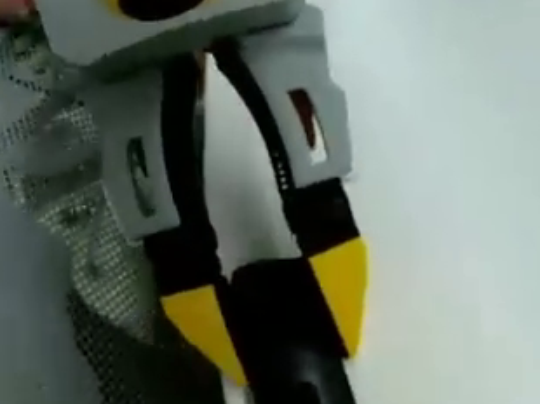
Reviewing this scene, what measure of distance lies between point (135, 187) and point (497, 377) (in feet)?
0.529

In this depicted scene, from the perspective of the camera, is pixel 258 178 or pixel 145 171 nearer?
pixel 145 171

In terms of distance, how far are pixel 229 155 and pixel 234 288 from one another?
104 mm

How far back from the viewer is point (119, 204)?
0.124m

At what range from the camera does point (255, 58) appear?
0.119 meters

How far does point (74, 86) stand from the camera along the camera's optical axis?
0.381 feet

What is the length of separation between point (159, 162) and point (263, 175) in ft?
0.324

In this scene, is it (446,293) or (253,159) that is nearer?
(446,293)

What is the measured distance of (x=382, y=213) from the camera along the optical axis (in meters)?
0.183

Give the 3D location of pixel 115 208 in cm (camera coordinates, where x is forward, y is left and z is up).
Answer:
(12.4, 5.5, 0.0)

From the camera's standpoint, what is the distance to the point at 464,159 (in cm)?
19.7

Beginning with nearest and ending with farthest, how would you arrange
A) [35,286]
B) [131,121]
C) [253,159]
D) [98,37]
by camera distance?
[98,37]
[131,121]
[35,286]
[253,159]

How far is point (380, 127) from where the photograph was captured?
0.224 metres

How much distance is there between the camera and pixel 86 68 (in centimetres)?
10.5

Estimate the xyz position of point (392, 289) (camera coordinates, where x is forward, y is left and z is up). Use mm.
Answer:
(156, -55, -39)

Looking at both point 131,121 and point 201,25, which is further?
point 131,121

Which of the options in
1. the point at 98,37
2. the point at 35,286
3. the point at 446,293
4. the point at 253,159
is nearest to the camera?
the point at 98,37

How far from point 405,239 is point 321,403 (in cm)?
9.1

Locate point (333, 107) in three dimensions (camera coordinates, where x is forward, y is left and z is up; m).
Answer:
(0.121, -0.020, 0.032)

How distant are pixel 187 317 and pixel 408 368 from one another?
0.091m

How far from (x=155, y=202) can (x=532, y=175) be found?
203 mm

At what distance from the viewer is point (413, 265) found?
16.1 cm

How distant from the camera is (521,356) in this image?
0.400 ft
